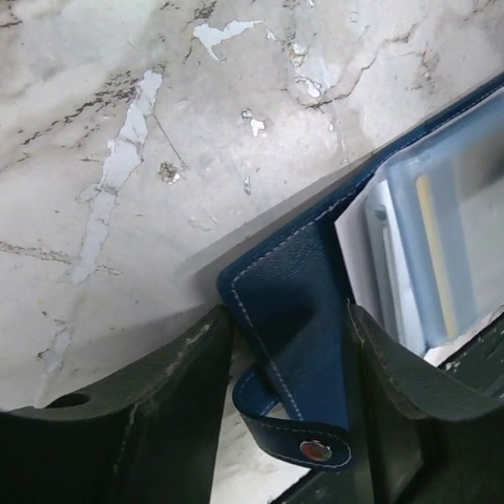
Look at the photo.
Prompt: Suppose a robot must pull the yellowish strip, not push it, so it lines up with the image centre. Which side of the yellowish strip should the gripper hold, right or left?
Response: Left

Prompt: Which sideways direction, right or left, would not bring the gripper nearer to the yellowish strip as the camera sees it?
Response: Left

